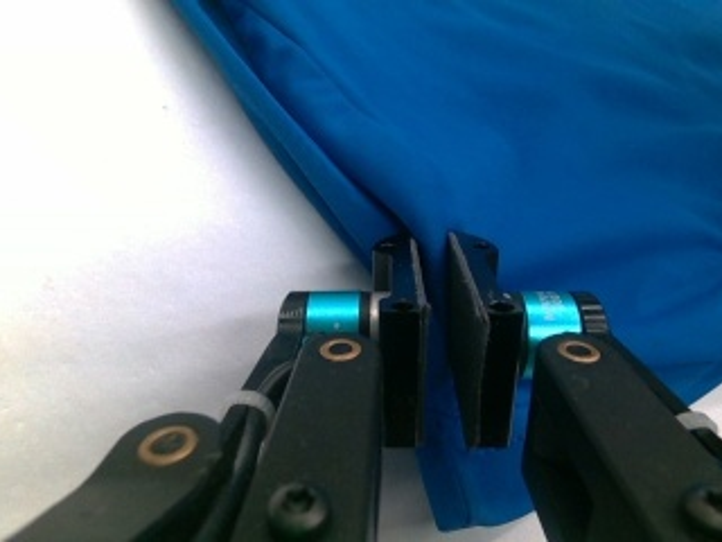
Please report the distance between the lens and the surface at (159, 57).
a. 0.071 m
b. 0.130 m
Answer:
b
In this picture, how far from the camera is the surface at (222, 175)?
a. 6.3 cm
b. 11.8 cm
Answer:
b
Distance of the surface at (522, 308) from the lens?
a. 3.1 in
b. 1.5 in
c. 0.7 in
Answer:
a
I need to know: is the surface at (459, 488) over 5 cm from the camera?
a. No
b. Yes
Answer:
b
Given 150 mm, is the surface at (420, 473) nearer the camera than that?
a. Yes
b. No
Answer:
a
